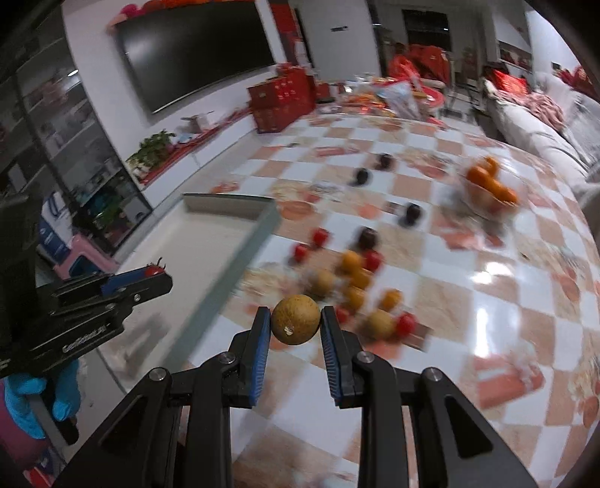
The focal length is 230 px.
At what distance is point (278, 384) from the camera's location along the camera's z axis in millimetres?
179

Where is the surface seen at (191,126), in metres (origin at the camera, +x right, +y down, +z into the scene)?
(-0.977, -1.234, 1.780)

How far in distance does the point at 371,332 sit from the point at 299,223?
0.18 metres

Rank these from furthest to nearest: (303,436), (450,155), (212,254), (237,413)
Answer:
(450,155) → (212,254) → (237,413) → (303,436)

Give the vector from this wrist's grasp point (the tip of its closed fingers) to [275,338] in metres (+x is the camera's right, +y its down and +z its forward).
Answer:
(-0.019, 0.041, 0.080)

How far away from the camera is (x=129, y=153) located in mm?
1404

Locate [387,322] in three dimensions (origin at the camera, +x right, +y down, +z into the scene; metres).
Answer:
(0.077, 0.054, 0.174)

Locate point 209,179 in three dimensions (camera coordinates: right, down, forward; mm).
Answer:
(-687, -621, 1707)

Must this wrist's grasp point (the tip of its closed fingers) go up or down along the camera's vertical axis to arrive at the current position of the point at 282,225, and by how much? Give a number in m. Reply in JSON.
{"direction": "up", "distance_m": 0.079}

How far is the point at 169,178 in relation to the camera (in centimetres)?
161.5

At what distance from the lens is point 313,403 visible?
6.37 inches

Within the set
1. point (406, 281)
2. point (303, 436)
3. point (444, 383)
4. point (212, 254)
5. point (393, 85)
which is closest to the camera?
point (444, 383)

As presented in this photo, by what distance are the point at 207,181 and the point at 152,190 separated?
46.1cm

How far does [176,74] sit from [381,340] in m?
2.37

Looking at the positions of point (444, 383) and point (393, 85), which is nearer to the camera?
point (444, 383)

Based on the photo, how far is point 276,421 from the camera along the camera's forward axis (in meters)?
0.15

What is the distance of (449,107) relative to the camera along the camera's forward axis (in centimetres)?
184.7

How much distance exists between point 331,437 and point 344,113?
1.01 m

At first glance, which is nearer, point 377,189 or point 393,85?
point 377,189

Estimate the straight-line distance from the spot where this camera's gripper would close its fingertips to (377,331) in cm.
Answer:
8.6

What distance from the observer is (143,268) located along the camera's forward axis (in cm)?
17.8

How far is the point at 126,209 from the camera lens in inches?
54.93

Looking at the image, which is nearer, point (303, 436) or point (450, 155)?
point (303, 436)

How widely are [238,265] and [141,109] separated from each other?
6.786ft

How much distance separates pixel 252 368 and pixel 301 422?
0.13m

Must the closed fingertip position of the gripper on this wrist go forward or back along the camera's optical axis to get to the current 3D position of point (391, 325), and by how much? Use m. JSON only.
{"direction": "forward", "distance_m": 0.044}

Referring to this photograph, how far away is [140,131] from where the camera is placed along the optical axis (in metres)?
1.41
